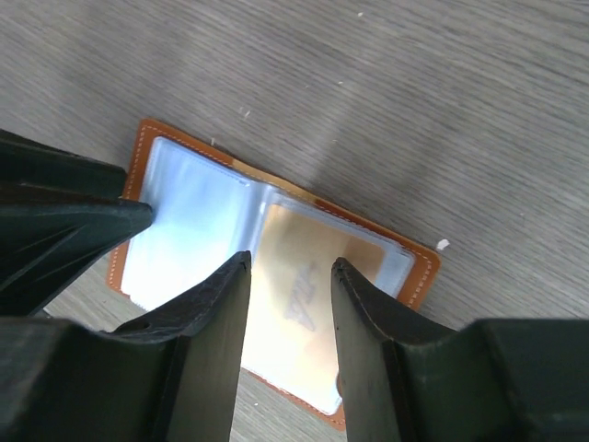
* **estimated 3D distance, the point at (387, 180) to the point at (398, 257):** 1.3 inches
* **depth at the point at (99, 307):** 9.1 inches
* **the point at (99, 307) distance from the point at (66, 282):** 3.2 inches
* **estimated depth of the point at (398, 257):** 5.9 inches
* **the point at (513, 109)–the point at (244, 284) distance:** 4.5 inches
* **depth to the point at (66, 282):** 6.3 inches
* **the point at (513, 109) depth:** 5.0 inches
